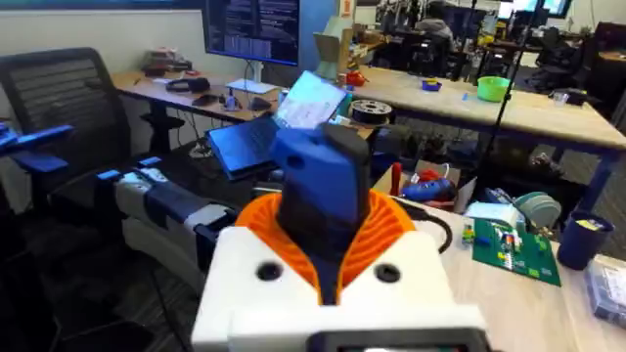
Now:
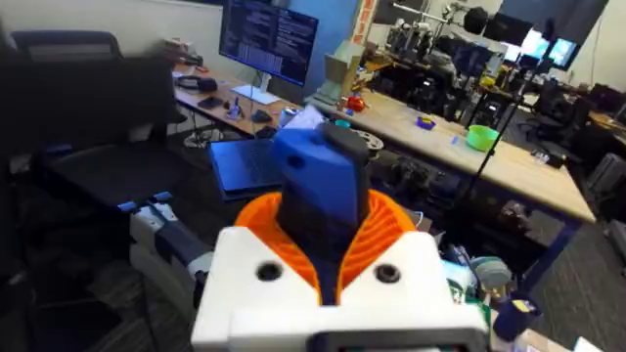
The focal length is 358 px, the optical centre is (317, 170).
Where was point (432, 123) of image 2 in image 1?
[438, 84]
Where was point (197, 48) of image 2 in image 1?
[183, 53]
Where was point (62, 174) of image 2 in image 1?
[66, 197]
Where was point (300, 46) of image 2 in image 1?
[286, 24]
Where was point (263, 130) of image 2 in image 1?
[263, 115]
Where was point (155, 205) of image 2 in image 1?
[141, 170]
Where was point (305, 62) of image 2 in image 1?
[294, 39]
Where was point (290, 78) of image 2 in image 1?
[283, 61]
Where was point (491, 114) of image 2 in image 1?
[498, 63]
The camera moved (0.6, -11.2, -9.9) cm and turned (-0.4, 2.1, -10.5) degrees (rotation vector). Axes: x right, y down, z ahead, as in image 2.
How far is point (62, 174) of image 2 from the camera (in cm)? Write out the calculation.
Same point in image 1: (66, 197)
Lens distortion: small
With the camera's turn undone = (66, 197) rotated by (0.4, -2.1, 10.5) degrees = (45, 147)
Disparity in y = 147 - 174 = -27 px
Pixels from centre = 147 - 170 = -23 px
Depth = (focal length * move down - pixels from centre * move ahead) / disparity = (358 * (-11.2) - (-23) * (-9.9)) / (-27) = (-4009.6 - 227.7) / (-27) = -4237.3 / (-27) = 156.9 cm
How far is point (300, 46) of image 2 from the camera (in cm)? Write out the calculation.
Same point in image 1: (286, 24)
Lens distortion: small
With the camera's turn undone = (286, 24) rotated by (0.4, -2.1, 10.5) degrees = (300, 16)
Disparity in y = 16 - 46 = -30 px
Pixels from centre = 16 - 170 = -154 px
Depth = (focal length * move down - pixels from centre * move ahead) / disparity = (358 * (-11.2) - (-154) * (-9.9)) / (-30) = (-4009.6 - 1524.6) / (-30) = -5534.2 / (-30) = 184.5 cm
